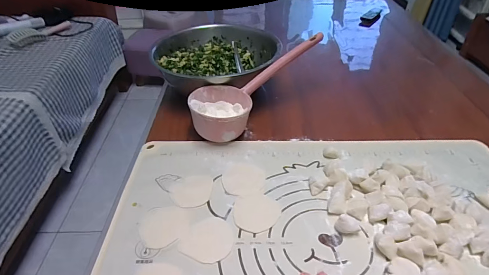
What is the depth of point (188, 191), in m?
0.513
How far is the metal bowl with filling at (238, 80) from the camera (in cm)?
75.9
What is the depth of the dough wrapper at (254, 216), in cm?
48.3
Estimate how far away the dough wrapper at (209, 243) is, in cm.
44.8
